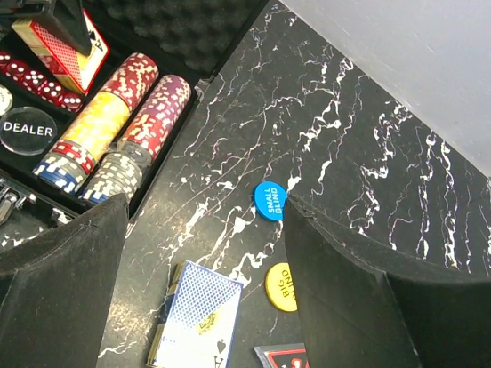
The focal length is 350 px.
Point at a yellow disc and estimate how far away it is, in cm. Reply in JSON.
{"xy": [280, 292], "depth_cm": 37.1}
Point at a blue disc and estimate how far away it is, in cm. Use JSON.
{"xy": [270, 196], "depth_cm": 42.4}
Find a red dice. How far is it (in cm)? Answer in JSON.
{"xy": [51, 92], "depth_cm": 33.7}
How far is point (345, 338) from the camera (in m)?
0.08
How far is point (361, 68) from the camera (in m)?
0.67
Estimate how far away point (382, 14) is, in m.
0.60
